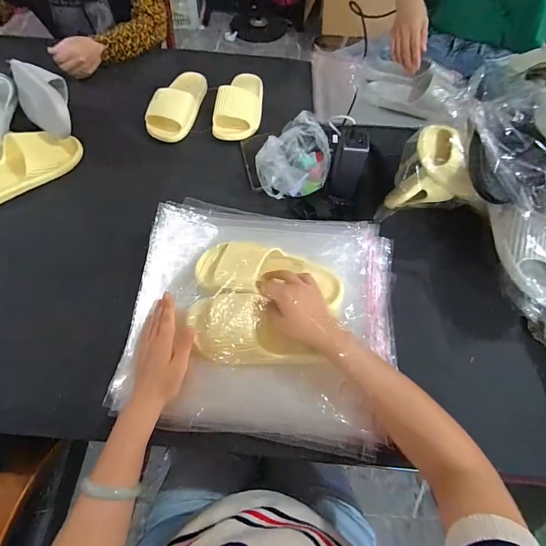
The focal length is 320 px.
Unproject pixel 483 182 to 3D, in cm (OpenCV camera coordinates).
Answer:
(33.3, -14.3, 50.6)

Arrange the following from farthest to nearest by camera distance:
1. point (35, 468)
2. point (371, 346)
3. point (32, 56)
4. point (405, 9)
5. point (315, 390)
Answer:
point (32, 56), point (405, 9), point (35, 468), point (371, 346), point (315, 390)

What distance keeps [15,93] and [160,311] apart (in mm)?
705

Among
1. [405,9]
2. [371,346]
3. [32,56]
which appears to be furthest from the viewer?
[32,56]

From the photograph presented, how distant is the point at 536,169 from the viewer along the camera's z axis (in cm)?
48.1

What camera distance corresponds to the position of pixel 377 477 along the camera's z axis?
3.632ft

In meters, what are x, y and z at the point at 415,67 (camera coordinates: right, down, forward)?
(0.327, -0.470, 0.733)

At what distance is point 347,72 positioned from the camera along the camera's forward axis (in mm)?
795

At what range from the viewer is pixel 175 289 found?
0.532m

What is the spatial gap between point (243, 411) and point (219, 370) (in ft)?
0.221

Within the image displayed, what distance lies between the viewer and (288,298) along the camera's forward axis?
0.448m

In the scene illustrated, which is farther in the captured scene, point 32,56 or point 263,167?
point 32,56

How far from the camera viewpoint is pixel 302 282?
487 millimetres

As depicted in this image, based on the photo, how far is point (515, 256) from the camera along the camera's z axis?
1.582 ft

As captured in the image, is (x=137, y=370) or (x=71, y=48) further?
(x=71, y=48)

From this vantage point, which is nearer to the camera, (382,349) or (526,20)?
(382,349)

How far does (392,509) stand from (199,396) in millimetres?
991

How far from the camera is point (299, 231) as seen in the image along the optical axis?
1.883 ft

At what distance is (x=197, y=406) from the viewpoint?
1.469 feet

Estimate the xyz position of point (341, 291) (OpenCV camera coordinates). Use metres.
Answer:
(0.110, 0.030, 0.514)

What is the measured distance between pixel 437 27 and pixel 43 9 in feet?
3.906

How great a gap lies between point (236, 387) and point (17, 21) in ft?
4.354

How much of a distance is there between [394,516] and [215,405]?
0.976m
